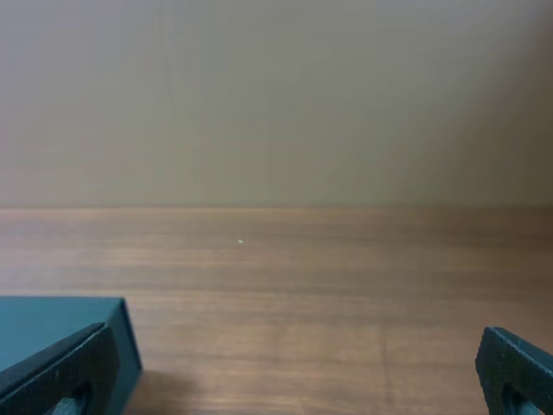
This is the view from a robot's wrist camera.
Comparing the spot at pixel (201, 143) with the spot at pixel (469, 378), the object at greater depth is the spot at pixel (201, 143).
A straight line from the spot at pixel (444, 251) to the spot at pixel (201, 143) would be 40.5 centimetres long.
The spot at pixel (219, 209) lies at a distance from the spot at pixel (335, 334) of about 34.4 centimetres.
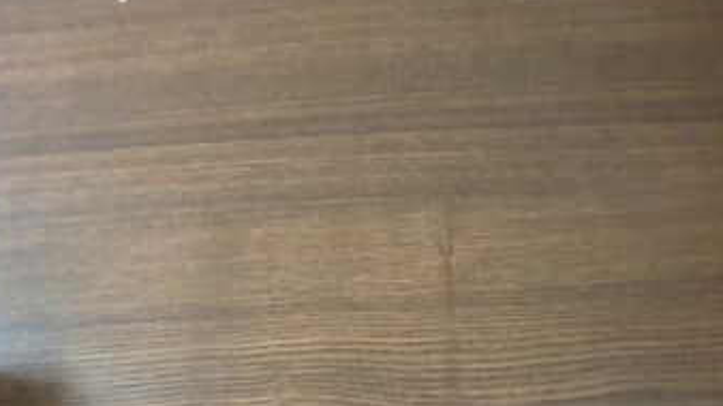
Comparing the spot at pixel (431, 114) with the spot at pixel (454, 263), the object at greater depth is the spot at pixel (431, 114).
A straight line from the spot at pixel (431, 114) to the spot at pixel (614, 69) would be 10.7 centimetres long.
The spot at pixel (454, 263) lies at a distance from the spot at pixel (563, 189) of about 6.9 centimetres.
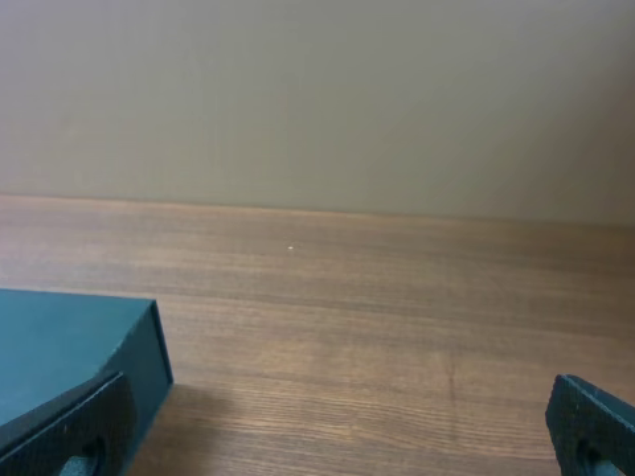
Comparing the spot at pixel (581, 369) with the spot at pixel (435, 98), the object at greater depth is the spot at pixel (435, 98).
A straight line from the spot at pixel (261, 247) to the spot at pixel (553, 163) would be 41.2 centimetres long.
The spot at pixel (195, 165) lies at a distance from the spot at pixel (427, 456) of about 50.5 centimetres.
